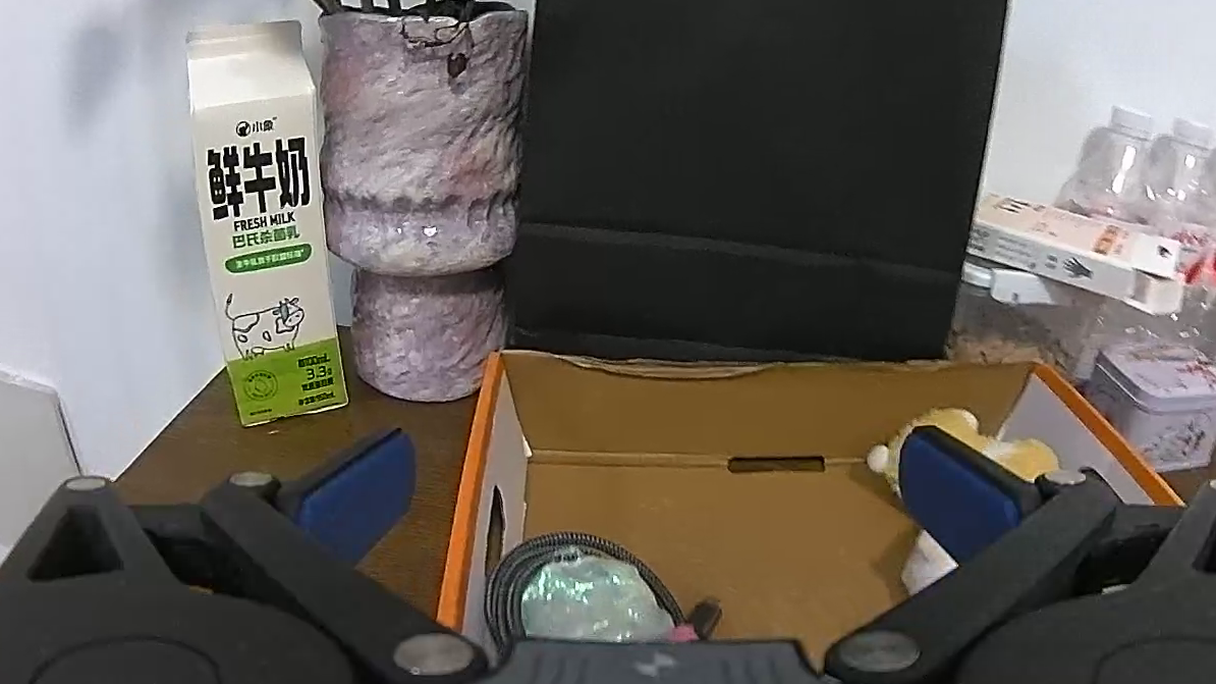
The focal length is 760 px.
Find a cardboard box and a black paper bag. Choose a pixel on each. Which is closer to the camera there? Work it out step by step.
Cardboard box: pixel (470, 484), depth ≈ 28.6 cm
Black paper bag: pixel (765, 107), depth ≈ 39.2 cm
Depths: 28.6 < 39.2
Answer: cardboard box
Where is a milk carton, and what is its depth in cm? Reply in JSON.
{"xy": [266, 229], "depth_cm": 38.2}
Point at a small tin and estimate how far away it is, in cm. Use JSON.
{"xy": [1162, 398], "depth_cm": 40.8}
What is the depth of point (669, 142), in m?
0.401
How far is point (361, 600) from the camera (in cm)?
6.6
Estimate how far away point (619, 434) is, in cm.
41.5
